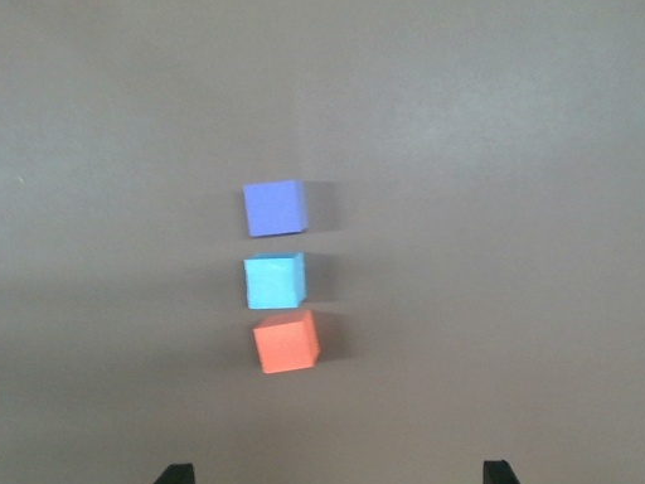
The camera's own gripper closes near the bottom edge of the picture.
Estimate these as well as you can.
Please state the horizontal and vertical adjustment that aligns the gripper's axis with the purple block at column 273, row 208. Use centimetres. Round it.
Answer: Shift 10 centimetres left and 11 centimetres up.
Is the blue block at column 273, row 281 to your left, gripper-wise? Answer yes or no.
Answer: yes
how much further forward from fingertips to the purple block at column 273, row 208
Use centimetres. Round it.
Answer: 42 centimetres from the fingertips.
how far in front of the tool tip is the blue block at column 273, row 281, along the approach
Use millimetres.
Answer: I'd say 423 millimetres.
